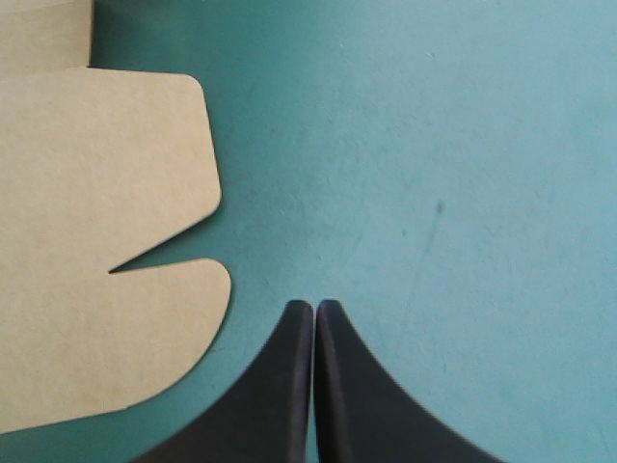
Input: For this image, determine the depth of pixel [211, 92].
Output: 17.4 in.
Input: Pixel [585, 277] or pixel [614, 31]: which one is nearer the camera?
Output: Pixel [585, 277].
Input: I want to know how far pixel [435, 304] is from the camera.
Output: 14.9 in.
Input: I need the actual distance from pixel [43, 310] to pixel [614, 31], not the on-screen one.
Output: 22.3 in.
Input: What's the distance from my viewpoint to pixel [576, 241]?
Output: 15.4 in.
